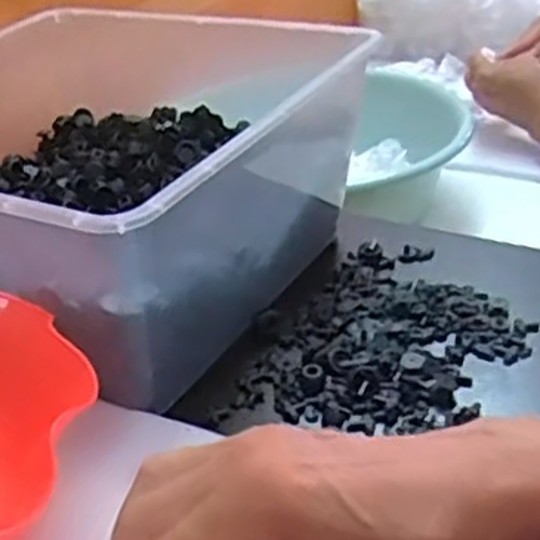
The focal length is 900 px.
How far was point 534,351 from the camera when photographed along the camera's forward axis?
0.542m

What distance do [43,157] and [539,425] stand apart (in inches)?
19.45

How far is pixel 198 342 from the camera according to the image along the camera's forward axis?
515mm

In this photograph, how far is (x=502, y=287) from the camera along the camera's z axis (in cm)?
59.8

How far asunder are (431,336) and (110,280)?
20.9 cm

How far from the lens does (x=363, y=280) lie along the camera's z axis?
617mm

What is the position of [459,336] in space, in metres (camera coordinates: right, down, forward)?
(0.114, 0.040, 0.554)

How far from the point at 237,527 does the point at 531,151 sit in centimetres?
77.8

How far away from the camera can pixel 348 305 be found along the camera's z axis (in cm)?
58.7

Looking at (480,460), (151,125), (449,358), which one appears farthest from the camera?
(151,125)

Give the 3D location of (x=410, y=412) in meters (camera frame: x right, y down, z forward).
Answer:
(0.076, 0.078, 0.498)

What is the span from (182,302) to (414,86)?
20.48 inches

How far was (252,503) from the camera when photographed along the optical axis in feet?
0.942

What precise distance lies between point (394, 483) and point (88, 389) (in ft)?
0.566

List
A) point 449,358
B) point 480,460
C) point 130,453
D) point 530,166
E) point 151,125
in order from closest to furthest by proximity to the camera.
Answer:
point 480,460 < point 130,453 < point 449,358 < point 151,125 < point 530,166

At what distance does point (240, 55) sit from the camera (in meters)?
0.690

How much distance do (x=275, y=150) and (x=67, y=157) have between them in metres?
0.166

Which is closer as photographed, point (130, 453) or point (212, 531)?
point (212, 531)

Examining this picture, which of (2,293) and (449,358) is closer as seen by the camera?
(2,293)

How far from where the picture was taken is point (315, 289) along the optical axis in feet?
1.975

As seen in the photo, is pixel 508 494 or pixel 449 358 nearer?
pixel 508 494

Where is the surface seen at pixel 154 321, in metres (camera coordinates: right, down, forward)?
(-0.061, 0.027, 0.472)

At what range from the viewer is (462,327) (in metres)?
0.561
